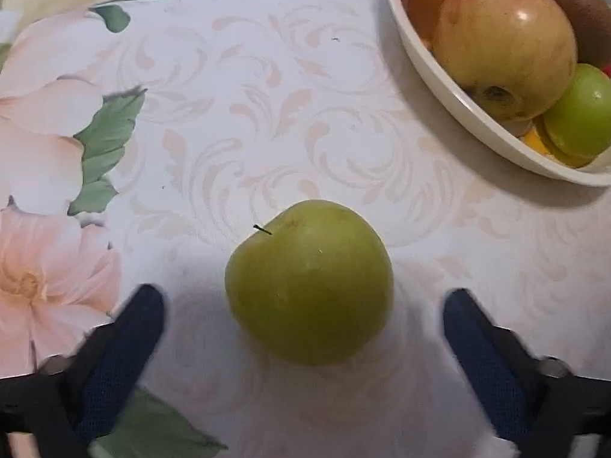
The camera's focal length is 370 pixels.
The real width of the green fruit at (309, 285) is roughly 50 mm.
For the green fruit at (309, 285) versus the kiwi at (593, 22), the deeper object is the kiwi.
